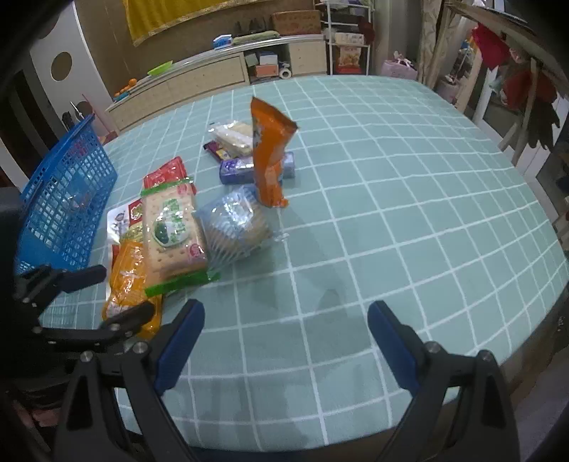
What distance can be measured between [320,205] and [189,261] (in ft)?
0.409

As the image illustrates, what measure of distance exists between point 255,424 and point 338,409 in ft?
0.196

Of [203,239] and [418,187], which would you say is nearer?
[203,239]

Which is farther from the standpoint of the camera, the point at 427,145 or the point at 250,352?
the point at 427,145

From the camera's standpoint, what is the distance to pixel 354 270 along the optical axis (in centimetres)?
16.3

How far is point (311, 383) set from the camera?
0.415 feet

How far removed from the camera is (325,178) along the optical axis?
0.704 ft

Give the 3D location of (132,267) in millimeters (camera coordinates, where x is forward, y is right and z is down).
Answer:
(169, -146, 25)

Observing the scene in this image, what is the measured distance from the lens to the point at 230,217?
0.178 meters

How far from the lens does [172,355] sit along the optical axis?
69 mm

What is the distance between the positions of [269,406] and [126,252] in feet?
0.621

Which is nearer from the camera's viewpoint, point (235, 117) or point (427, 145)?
point (427, 145)

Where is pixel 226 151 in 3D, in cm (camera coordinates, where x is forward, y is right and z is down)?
(24.7, -7.4, -11.1)

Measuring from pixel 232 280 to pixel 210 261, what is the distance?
0.93 inches

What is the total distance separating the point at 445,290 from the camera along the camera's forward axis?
0.470 feet

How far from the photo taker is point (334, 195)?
0.661 feet

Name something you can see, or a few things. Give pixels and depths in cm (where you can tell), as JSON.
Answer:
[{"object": "clear blue-tinted bag", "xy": [234, 223]}, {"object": "upright orange pouch", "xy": [270, 152], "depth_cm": 14.4}, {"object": "purple pack", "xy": [238, 166], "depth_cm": 21.2}, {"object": "teal checked table", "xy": [391, 198], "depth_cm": 19.3}, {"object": "long low cabinet", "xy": [213, 74], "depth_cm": 105.1}]

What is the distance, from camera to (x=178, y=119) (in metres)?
0.342
